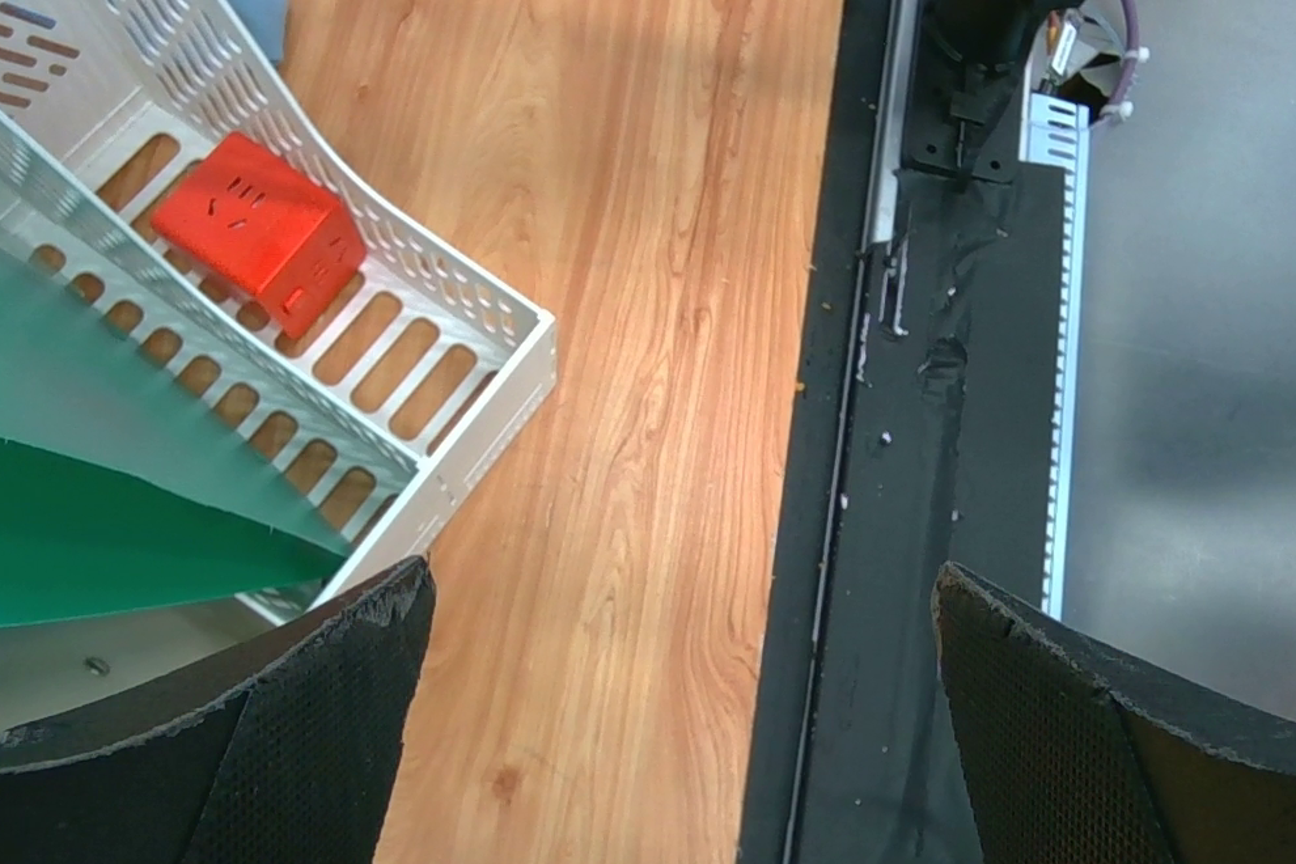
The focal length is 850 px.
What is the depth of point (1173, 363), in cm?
50.1
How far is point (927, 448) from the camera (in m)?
0.47
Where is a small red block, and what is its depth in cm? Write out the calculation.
Pixel: (263, 227)
Endpoints: (224, 280), (306, 178)
Apparent size = √((306 − 224)² + (280 − 178)²) = 131 px
Actual size ≈ 5.8 cm
Depth = focal length × actual size ÷ apparent size = 850 × 5.8 ÷ 131 = 37.6 cm
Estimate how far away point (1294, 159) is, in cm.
54.6
